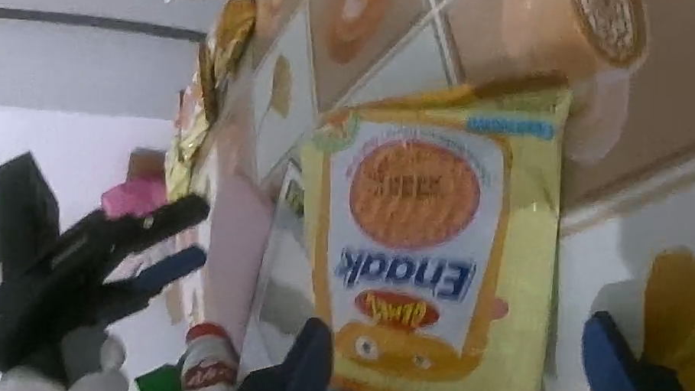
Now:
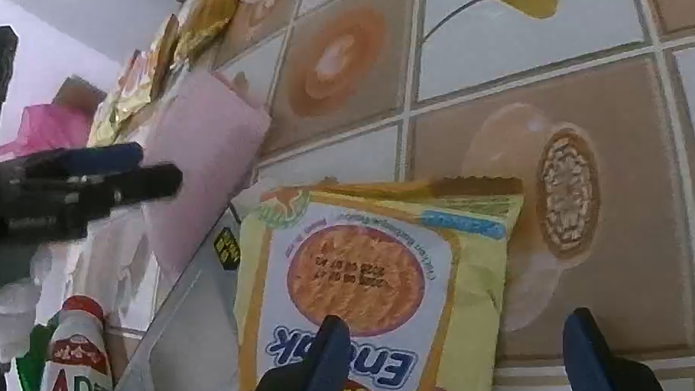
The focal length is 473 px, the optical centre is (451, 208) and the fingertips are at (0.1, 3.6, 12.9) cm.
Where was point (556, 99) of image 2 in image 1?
out of view
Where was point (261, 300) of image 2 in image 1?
[327, 225]
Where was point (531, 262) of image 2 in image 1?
[597, 83]
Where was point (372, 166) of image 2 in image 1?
[419, 67]
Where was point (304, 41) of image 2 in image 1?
[324, 1]
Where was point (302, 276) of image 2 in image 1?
[362, 196]
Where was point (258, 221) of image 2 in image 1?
[316, 150]
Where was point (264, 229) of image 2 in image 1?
[323, 157]
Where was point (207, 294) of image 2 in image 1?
[286, 245]
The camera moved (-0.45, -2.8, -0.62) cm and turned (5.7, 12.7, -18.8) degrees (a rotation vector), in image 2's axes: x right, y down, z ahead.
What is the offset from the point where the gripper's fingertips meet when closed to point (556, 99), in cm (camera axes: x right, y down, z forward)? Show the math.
In image 1: out of view, so can't triangulate
Depth by eye: about 15.2 cm
Right of the camera: about 3.5 cm
Down from the camera: about -3.7 cm
From the fingertips = (right, down, depth) - fingertips = (3.5, -3.7, 15.2) - (0.1, 3.6, 12.9) = (3.4, -7.3, 2.3) cm
Between the fingers? no
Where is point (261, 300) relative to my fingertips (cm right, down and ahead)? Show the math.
In image 1: (327, 225)
Lens distortion: too large to triangulate
Depth by eye: about 14.4 cm
Right of the camera: about -6.2 cm
Down from the camera: about 3.0 cm
From the fingertips = (right, down, depth) - fingertips = (-6.2, 3.0, 14.4) - (0.1, 3.6, 12.9) = (-6.3, -0.6, 1.5) cm
Between the fingers? no
